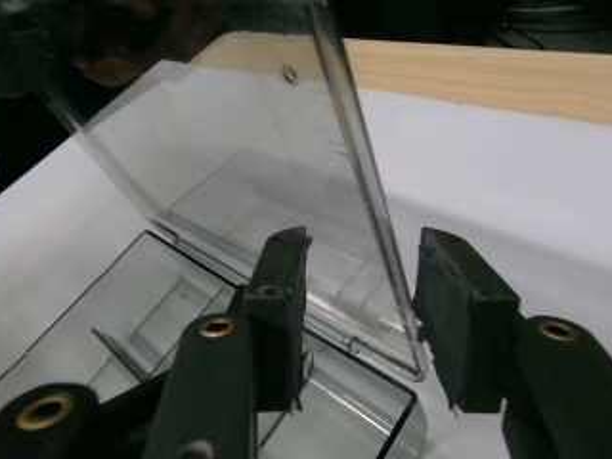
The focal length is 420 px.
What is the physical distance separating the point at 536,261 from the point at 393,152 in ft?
0.391

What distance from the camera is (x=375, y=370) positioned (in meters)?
0.146

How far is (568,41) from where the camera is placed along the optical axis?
131.2 centimetres

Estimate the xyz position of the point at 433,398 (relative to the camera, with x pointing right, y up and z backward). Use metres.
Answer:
(0.054, -0.072, -0.174)

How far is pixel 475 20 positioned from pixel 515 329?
1.534 m

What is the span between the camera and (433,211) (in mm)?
235

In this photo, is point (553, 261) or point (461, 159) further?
point (461, 159)

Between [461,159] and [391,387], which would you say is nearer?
[391,387]

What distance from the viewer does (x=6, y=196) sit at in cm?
45.9

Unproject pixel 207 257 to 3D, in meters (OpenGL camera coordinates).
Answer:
(-0.049, -0.014, -0.212)

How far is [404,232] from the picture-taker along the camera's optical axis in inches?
9.19

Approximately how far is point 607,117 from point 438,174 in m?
0.119

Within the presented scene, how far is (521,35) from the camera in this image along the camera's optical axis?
140.7 cm

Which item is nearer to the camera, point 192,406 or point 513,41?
point 192,406

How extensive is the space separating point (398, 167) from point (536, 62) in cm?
15.5

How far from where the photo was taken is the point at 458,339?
0.243 feet

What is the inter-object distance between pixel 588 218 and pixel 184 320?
0.739 feet

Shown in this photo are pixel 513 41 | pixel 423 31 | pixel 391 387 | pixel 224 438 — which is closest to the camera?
pixel 224 438

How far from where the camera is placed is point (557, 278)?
0.610ft

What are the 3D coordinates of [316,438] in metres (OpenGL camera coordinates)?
(0.005, -0.091, -0.180)

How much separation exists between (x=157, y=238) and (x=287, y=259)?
17.8cm

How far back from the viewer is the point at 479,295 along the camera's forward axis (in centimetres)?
6.9

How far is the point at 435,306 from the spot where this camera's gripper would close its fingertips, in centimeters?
3.2

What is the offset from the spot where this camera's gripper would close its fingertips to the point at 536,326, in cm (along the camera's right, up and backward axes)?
(2.5, -1.0, 4.4)

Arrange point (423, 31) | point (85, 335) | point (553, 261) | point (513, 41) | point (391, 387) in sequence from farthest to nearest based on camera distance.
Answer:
point (513, 41)
point (423, 31)
point (85, 335)
point (553, 261)
point (391, 387)

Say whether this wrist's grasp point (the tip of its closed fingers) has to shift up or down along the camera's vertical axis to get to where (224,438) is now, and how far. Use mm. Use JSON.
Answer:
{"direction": "down", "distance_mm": 17}

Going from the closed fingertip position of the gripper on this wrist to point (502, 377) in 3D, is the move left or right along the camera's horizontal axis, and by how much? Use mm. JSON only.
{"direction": "right", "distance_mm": 21}
